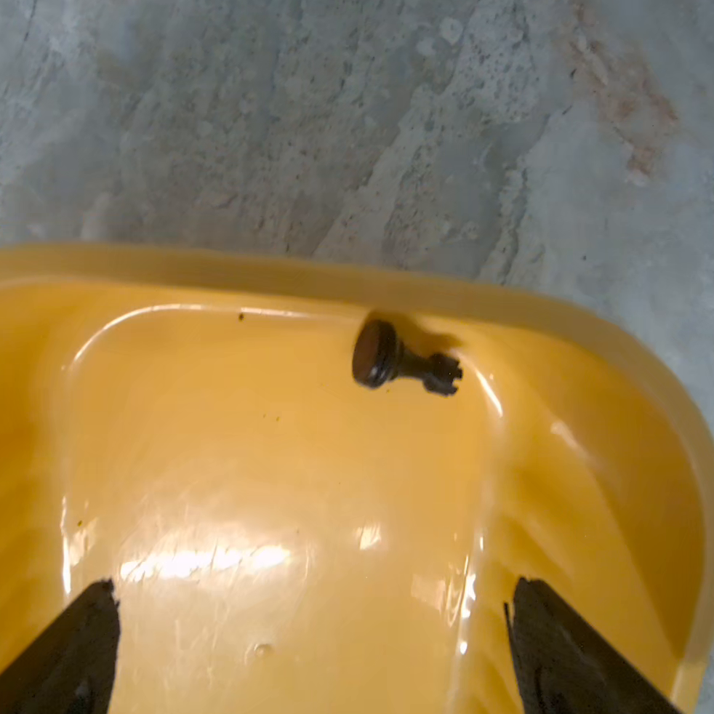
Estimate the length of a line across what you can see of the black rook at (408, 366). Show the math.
Actual span ≈ 3.0 cm
Endpoints: (355, 344), (456, 386)
Span in the image = √((456 − 355)² + (386 − 344)²) = 109 px
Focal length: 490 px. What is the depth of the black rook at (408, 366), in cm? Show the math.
Distance = focal length × actual span / span in the image = 490 × 3.0 / 109 = 13.5 cm
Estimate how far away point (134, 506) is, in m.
0.149
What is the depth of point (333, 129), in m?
0.134
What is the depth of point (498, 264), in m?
0.142
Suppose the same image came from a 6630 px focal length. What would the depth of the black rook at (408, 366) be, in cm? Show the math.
Distance = focal length × actual span / span in the image = 6630 × 3.0 / 109 = 182.5 cm
